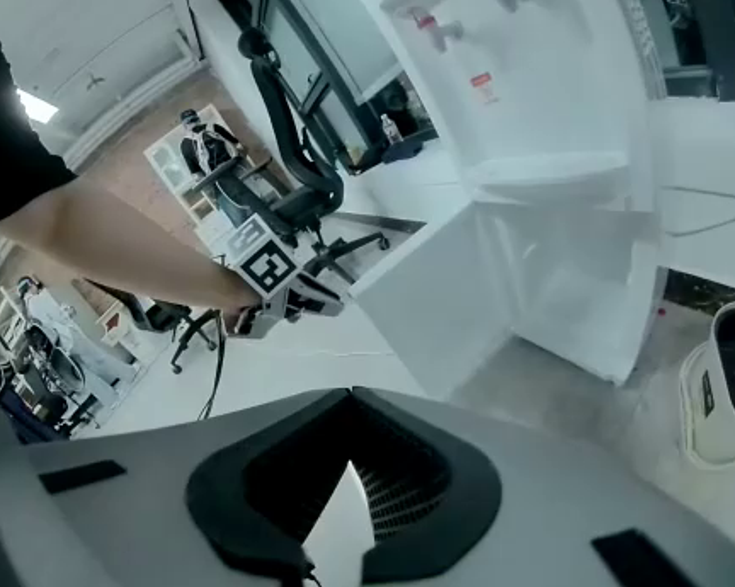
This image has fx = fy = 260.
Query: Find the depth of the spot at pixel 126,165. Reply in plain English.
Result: Maybe 2.20 meters.
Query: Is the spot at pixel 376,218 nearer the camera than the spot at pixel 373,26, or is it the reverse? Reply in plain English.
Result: That would be the spot at pixel 373,26.
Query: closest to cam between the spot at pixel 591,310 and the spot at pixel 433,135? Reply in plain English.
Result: Should be the spot at pixel 591,310.
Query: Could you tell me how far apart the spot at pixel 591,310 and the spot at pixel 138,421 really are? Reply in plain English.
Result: That's roughly 2.40 meters.
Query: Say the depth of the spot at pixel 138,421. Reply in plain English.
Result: The depth is 1.37 meters.
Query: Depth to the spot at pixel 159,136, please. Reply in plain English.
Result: Somewhere near 2.24 meters.
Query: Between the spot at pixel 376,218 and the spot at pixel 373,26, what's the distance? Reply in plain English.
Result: About 1.11 meters, straight-line.
